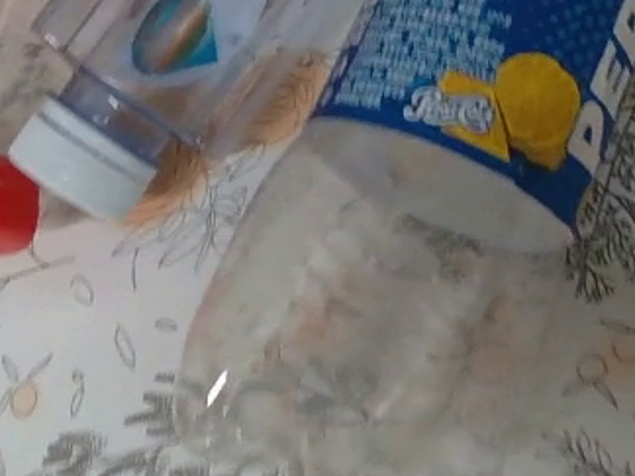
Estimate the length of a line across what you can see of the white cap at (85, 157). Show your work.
Physical size ~ 1.8 cm
Opposite edges: (60, 196), (101, 134)
Size in the image = sqrt((101 - 60)**2 + (196 - 134)**2) = 74 px
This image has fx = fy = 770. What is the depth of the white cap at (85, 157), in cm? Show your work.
Distance from the camera = focal length * physical size / size in the image = 770 * 1.8 / 74 = 18.7 cm
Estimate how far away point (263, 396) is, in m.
0.12
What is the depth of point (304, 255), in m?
0.12
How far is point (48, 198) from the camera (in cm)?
23.3
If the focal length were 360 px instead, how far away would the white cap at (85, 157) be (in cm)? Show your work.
Distance from the camera = focal length * physical size / size in the image = 360 * 1.8 / 74 = 8.8 cm
